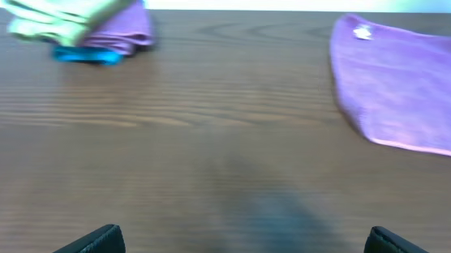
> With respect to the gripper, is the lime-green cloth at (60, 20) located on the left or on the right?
Left.
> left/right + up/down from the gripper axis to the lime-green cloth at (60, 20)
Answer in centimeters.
Left 22.3 cm / up 7.0 cm.
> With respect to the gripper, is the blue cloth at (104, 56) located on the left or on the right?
Left.
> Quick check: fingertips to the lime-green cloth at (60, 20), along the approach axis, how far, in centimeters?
28.2 cm.
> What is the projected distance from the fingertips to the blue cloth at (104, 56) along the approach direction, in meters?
0.334 m.
